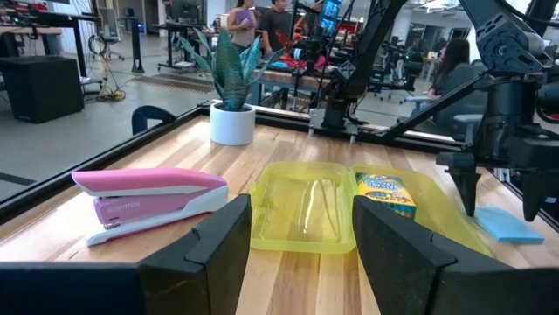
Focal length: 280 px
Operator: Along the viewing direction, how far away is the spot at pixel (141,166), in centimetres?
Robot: 47.6
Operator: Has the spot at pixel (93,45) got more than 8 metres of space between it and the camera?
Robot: No.
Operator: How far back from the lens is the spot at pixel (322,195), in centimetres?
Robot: 45.7
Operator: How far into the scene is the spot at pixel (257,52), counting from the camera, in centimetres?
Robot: 61.5
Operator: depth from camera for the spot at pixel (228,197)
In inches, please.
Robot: 16.6
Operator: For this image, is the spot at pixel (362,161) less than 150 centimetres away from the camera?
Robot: Yes.
